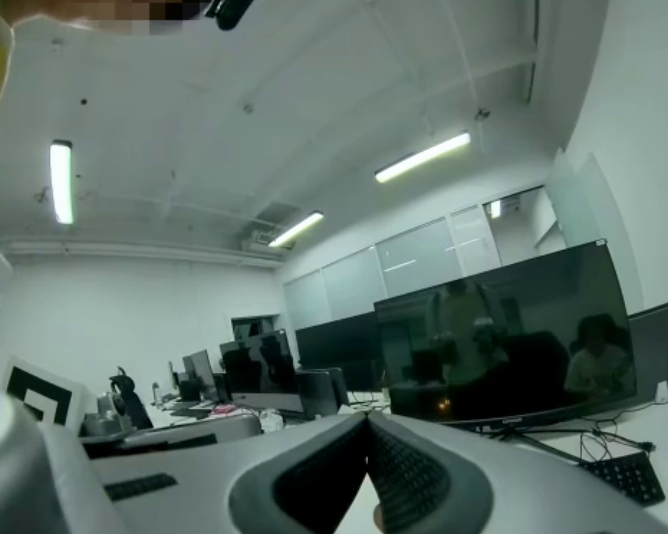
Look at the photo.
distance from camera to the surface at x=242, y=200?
365.2 cm.
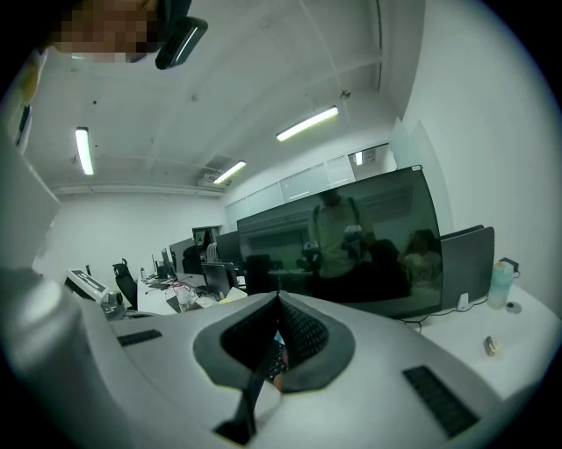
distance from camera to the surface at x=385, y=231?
26.0 cm.
